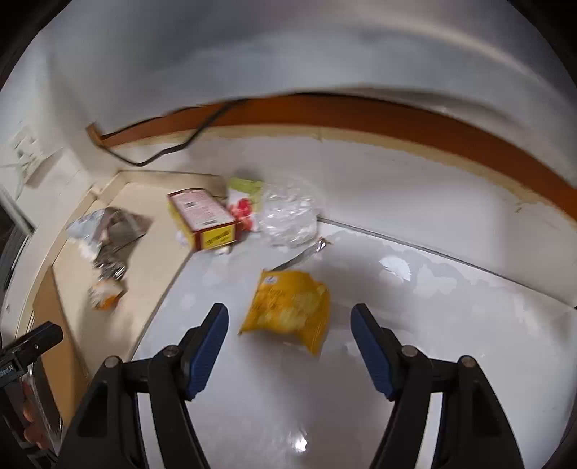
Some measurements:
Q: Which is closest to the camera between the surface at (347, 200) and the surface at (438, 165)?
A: the surface at (438, 165)
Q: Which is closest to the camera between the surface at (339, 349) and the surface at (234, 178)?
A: the surface at (339, 349)
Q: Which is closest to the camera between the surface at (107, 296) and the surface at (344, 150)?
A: the surface at (344, 150)
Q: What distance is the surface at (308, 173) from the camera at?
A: 20.8cm
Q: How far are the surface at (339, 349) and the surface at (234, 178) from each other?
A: 21.6cm
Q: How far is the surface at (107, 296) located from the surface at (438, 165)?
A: 39.4cm
